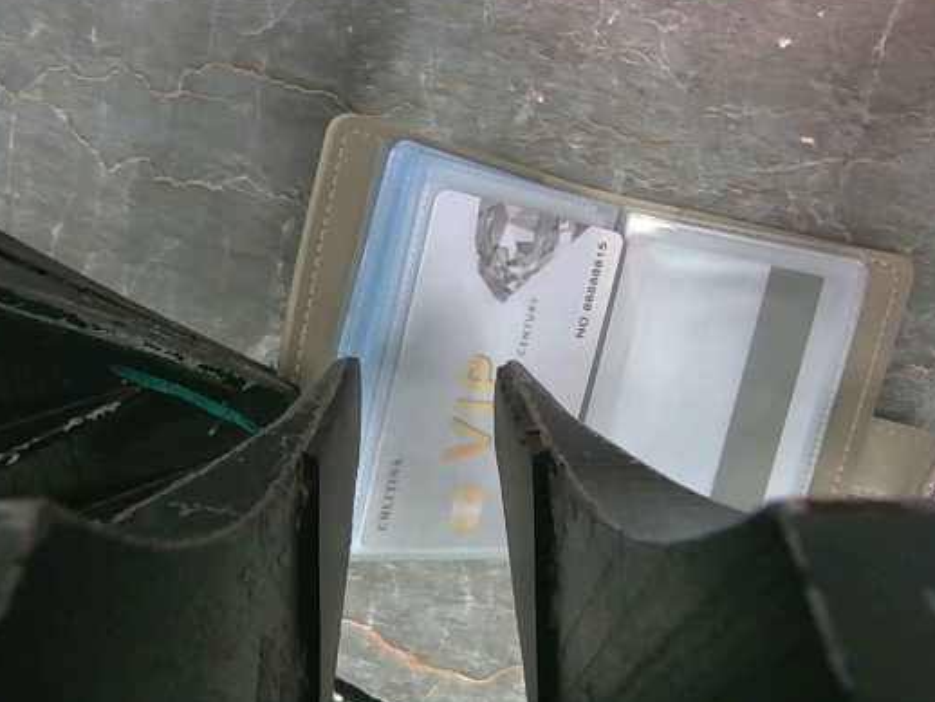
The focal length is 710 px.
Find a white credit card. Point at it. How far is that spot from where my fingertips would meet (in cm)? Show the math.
Where the fingertips would meet: pixel (425, 378), depth ≈ 14.9 cm
White credit card: pixel (513, 284), depth ≈ 16.6 cm
Forward = object depth - fingertip depth = 16.6 - 14.9 = 1.7 cm
Right of the fingertips ≈ 2.0 cm
Down from the fingertips ≈ -2.0 cm
Total distance = √(forward² + right² + down²) = √(1.7² + 2.0² + (-2.0)²) = 3.3 cm
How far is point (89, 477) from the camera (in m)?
0.127
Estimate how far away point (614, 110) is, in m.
0.191
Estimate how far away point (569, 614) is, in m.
0.072
